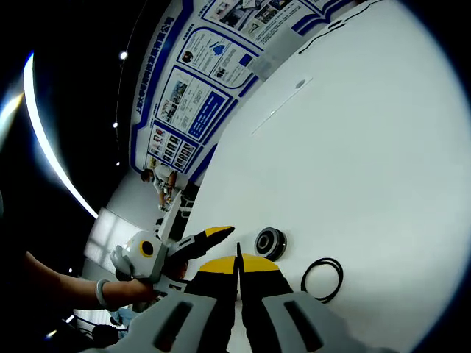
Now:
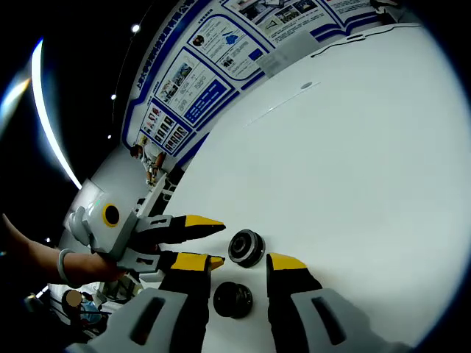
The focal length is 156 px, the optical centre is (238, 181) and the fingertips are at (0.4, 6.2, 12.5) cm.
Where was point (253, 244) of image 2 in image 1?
[276, 240]
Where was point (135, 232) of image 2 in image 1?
[167, 257]
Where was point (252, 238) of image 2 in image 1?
[274, 234]
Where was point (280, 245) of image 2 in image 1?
[299, 236]
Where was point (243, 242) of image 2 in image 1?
[266, 239]
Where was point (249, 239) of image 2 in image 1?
[271, 235]
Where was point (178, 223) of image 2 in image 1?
[200, 236]
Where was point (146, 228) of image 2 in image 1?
[176, 250]
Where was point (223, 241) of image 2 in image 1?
[248, 242]
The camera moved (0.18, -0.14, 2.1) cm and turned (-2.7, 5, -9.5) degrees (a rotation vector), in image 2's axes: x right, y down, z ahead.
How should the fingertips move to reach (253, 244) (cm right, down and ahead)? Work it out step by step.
Match in image 1: (276, 240)
Lens distortion: too large to triangulate
Depth ≈ 15.1 cm
Right of the camera ≈ 1.5 cm
Down from the camera ≈ 6.5 cm
From the fingertips = (right, down, depth) - fingertips = (1.5, 6.5, 15.1) - (0.4, 6.2, 12.5) = (1.1, 0.3, 2.6) cm
If I closed now, would that point be between the fingertips? no
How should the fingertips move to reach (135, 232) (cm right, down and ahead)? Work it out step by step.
Match in image 1: (167, 257)
Lens distortion: too large to triangulate
Depth ≈ 16.3 cm
Right of the camera ≈ -13.4 cm
Down from the camera ≈ 6.5 cm
From the fingertips = (right, down, depth) - fingertips = (-13.4, 6.5, 16.3) - (0.4, 6.2, 12.5) = (-13.8, 0.3, 3.8) cm
If I closed now, would that point be between the fingertips? no
